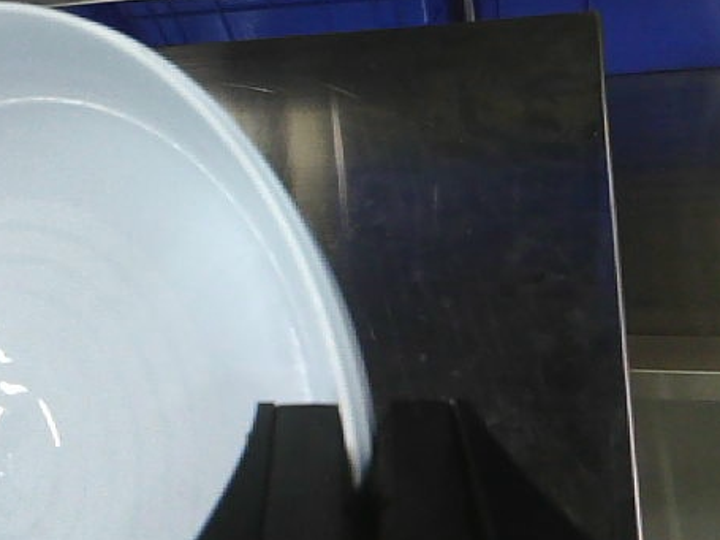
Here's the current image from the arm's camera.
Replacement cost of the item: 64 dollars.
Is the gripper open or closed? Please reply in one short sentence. The gripper appears to be nearly closed, with its fingers on either side of the dish's rim.
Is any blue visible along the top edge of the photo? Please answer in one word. Yes
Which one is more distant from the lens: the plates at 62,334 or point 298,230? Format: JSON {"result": "plates at 62,334"}
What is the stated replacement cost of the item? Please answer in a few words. 64 dollars
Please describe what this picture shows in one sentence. A large, pale round dish or bowl fills the left side of the view, in front of a dark, scratched, shiny panel, with black gripper fingers at the bottom and blue items at the top.
